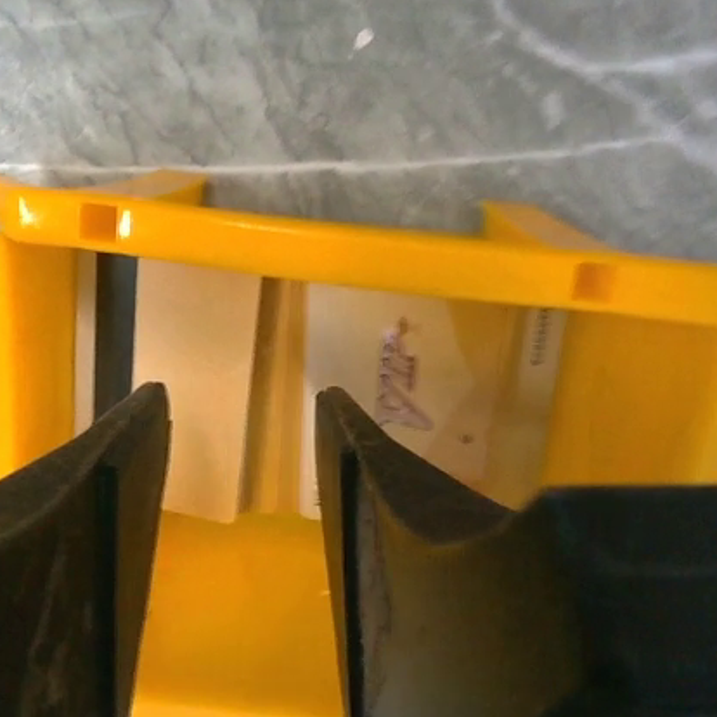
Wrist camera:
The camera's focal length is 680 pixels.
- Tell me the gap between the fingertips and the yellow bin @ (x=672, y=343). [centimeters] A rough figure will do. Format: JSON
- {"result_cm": 9}
